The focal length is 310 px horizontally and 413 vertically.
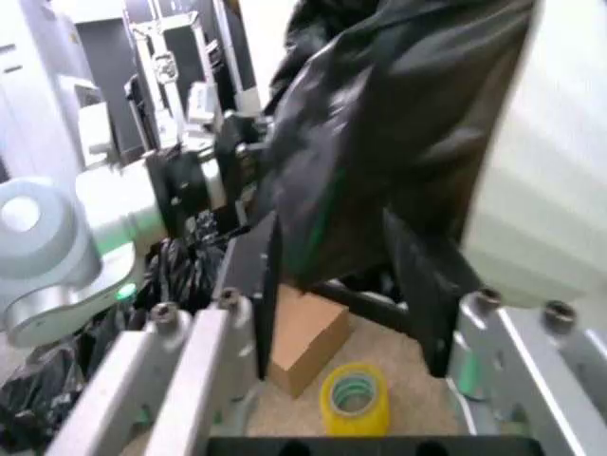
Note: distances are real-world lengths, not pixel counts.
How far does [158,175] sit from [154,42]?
0.957 metres

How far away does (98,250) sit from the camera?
10.70 inches

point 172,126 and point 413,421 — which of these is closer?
point 413,421

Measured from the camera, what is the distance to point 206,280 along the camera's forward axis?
817 mm

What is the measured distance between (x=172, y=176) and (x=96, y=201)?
0.066m

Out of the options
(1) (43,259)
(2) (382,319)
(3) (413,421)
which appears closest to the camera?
(1) (43,259)

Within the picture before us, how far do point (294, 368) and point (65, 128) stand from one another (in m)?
1.296

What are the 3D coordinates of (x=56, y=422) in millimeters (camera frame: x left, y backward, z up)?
(548, -687, -324)

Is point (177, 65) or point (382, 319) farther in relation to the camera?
point (177, 65)

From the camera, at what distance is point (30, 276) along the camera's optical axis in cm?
24.4

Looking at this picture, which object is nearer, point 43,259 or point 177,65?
point 43,259

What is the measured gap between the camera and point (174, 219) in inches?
11.87

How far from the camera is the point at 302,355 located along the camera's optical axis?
0.638m

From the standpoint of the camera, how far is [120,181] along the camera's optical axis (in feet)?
0.926

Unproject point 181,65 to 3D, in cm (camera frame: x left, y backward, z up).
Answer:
(42.4, -110.2, 44.7)

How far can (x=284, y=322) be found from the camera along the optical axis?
2.411 feet

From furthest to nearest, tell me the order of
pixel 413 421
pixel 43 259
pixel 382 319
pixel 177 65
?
pixel 177 65 → pixel 382 319 → pixel 413 421 → pixel 43 259

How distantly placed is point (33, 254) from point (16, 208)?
29mm

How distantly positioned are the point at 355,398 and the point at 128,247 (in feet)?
1.525

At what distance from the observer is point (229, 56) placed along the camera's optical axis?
55.87 inches

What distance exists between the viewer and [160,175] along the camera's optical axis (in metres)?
0.293

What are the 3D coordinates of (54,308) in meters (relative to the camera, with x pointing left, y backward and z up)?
(0.203, -0.252, -0.048)

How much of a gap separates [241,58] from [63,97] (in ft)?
2.528
